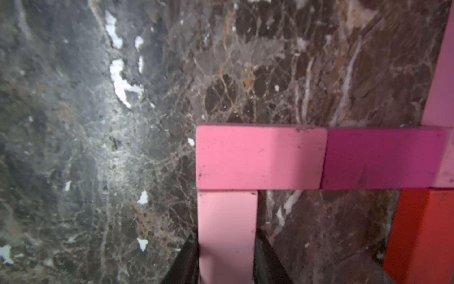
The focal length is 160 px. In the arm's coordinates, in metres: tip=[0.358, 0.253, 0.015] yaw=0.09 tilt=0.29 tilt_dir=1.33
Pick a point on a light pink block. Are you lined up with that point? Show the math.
Light pink block: at (227, 228)
Where the gripper would land: (225, 236)
Offset right in the image: about -0.001 m
Offset up in the image: about 0.013 m
Image right, in the arm's axes = (cos(yaw), sin(yaw)) = (cos(0.09), sin(0.09)) = (0.996, 0.090)
Image up, in the arm's axes = (-sin(yaw), cos(yaw)) = (-0.090, 0.996)
Move = offset right * image right + offset up * image up = -0.001 * (0.996, 0.090) + 0.013 * (-0.090, 0.996) = (-0.002, 0.013) m
Target = tip + move = (0.358, 0.253) + (-0.002, 0.013) = (0.356, 0.266) m
Length of the move = sqrt((-0.002)^2 + 0.013^2) = 0.013 m
Lined up (within 0.02 m)? 0.013 < 0.02, so yes
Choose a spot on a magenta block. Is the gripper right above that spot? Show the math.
Magenta block: at (383, 159)
Where the gripper would land: (225, 236)
Offset right in the image: about 0.075 m
Offset up in the image: about 0.047 m
Image right, in the arm's axes = (cos(yaw), sin(yaw)) = (cos(0.09), sin(0.09)) = (0.996, 0.090)
Image up, in the arm's axes = (-sin(yaw), cos(yaw)) = (-0.090, 0.996)
Move = offset right * image right + offset up * image up = 0.075 * (0.996, 0.090) + 0.047 * (-0.090, 0.996) = (0.070, 0.054) m
Target = tip + move = (0.358, 0.253) + (0.070, 0.054) = (0.428, 0.307) m
Length of the move = sqrt(0.070^2 + 0.054^2) = 0.088 m
Lined up (within 0.02 m)? 0.088 >= 0.02, so no
